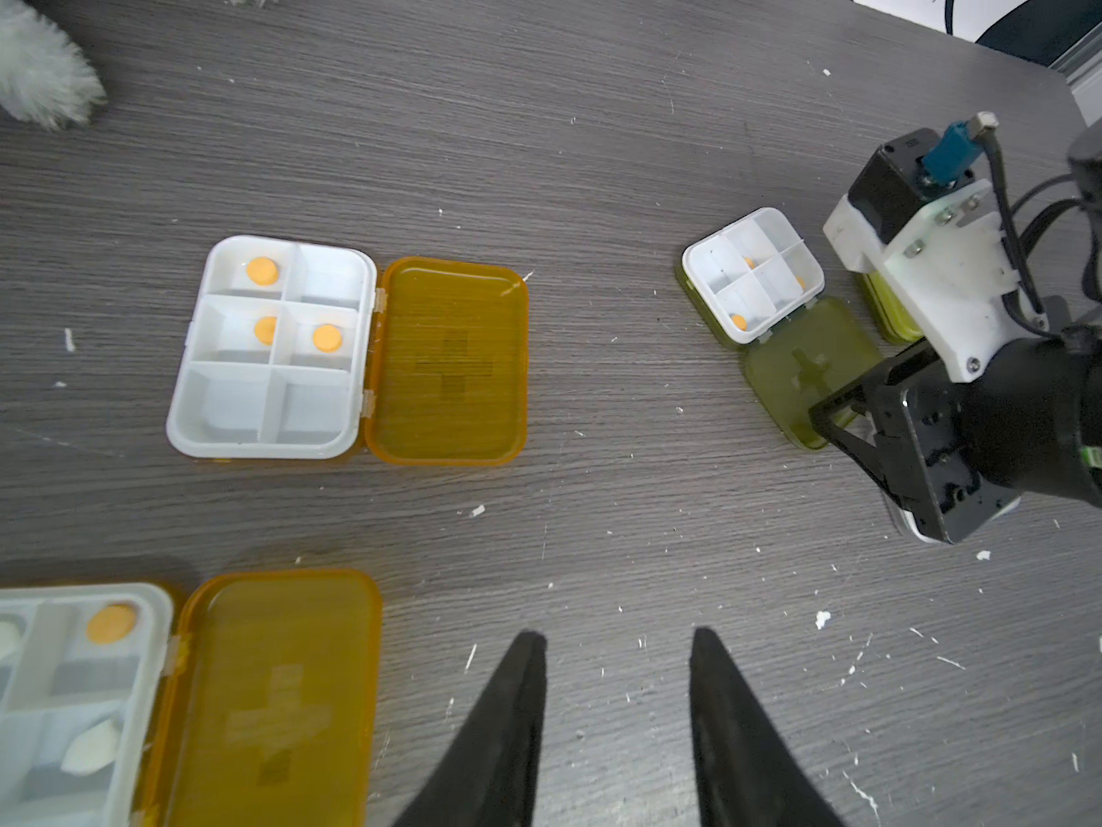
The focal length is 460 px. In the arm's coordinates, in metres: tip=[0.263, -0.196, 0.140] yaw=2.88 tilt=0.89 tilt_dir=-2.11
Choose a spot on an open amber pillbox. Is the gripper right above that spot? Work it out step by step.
Open amber pillbox: at (263, 688)
Going straight down, the gripper lands at: (516, 626)
Error right in the image ≈ -0.092 m
Error up in the image ≈ -0.016 m
Image right, in the arm's axes = (cos(yaw), sin(yaw)) = (cos(2.88), sin(2.88)) = (-0.966, 0.259)
Image up, in the arm's axes = (-sin(yaw), cos(yaw)) = (-0.259, -0.966)
Move = error right * image right + error up * image up = -0.092 * (-0.966, 0.259) + (-0.016) * (-0.259, -0.966) = (0.093, -0.008) m
Target = tip + move = (0.263, -0.196) + (0.093, -0.008) = (0.356, -0.204) m
Length of the move = sqrt(0.093^2 + (-0.008)^2) = 0.093 m
Lined up (within 0.02 m)? 0.093 >= 0.02, so no
